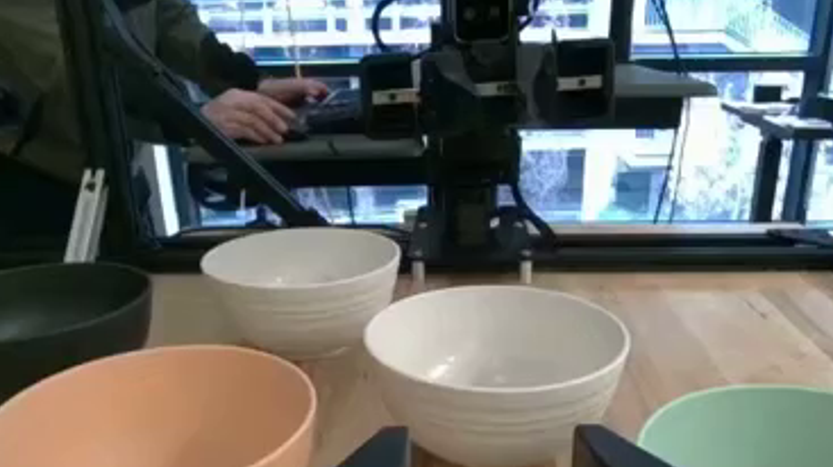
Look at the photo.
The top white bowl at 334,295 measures 4.9 inches across.
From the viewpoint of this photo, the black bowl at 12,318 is 20.7 inches away.
